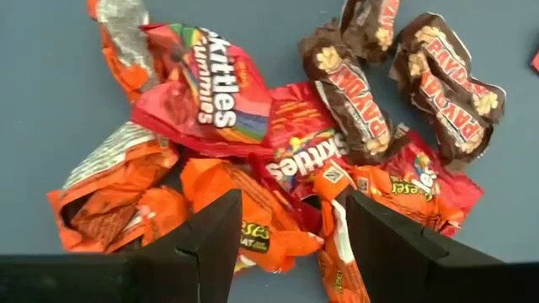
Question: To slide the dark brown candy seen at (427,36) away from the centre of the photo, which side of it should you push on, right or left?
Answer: Left

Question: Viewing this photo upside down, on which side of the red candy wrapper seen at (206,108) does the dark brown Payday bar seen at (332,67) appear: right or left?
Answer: Left

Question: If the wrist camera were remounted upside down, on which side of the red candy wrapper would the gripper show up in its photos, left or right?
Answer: Left

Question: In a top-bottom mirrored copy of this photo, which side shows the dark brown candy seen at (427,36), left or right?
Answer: Right

